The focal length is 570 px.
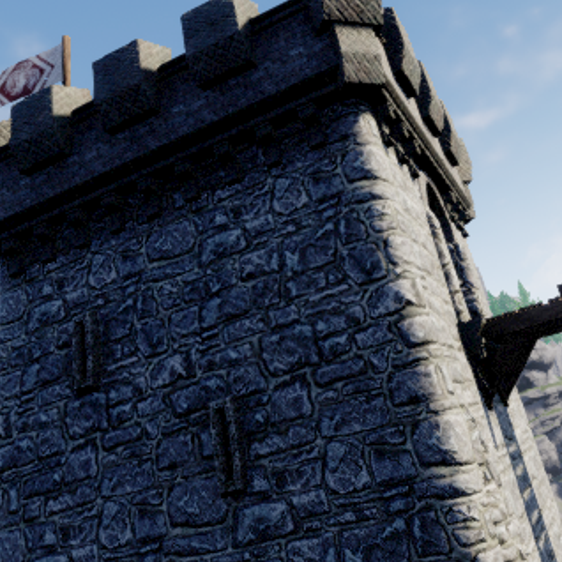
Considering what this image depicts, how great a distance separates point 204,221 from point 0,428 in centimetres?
629

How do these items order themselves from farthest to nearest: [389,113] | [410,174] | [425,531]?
1. [410,174]
2. [389,113]
3. [425,531]

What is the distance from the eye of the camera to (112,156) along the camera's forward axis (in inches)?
508

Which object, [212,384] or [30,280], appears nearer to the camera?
[212,384]

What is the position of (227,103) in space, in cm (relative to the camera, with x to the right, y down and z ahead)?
(-112, -375, 1161)

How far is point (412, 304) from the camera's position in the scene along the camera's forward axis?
31.5ft

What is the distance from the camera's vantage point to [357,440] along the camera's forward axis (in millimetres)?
9615

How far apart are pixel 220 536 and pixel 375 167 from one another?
6.93 metres

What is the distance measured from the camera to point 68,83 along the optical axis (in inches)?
666

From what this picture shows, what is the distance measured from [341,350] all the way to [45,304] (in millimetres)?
7339

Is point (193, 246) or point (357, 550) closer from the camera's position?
point (357, 550)

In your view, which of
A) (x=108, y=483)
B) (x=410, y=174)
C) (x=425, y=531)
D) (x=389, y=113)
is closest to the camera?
(x=425, y=531)

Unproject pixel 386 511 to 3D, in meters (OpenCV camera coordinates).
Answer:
(1.66, 3.45, 9.22)

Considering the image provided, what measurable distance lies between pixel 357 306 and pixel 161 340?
13.8ft

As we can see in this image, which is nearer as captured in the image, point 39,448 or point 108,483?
point 108,483

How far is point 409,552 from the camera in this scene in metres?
8.97

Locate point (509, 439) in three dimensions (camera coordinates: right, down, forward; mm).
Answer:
(5194, 3491, 12963)

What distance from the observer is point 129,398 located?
39.4ft

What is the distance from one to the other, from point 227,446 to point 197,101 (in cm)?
689

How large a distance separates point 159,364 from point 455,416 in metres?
5.76

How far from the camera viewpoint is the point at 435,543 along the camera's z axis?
880cm

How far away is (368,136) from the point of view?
10.6m

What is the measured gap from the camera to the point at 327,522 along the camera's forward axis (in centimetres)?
966
